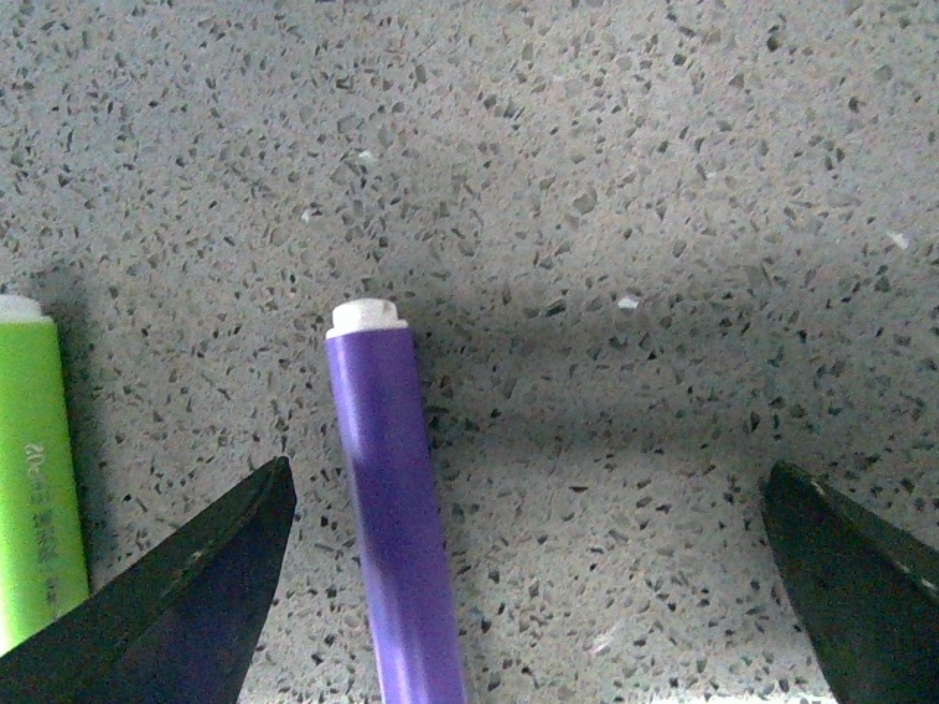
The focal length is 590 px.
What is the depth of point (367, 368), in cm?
9.8
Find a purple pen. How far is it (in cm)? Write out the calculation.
Pixel: (370, 345)
Edge pixels: (356, 510), (434, 497)
Apparent size = √((434 − 356)² + (510 − 497)²) = 79 px
Actual size ≈ 1.4 cm
Depth = focal length × actual size ÷ apparent size = 590 × 1.4 ÷ 79 = 10.5 cm
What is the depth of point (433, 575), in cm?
10.0
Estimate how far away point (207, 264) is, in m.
0.114
